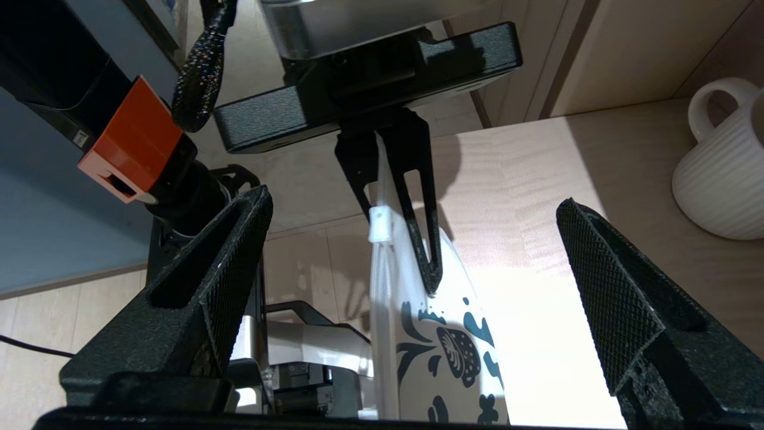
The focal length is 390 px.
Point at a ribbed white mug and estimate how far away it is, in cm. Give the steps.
Position in the image: (717, 184)
Endpoints: (718, 80), (718, 235)
Size in the image = 235 - 80 = 155 px
Actual size ~ 12.6 cm
Depth = focal length * actual size / size in the image = 390 * 12.6 / 155 = 31.7 cm
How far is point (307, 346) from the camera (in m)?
0.831
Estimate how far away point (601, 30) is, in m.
0.300
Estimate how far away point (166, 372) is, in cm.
6.1
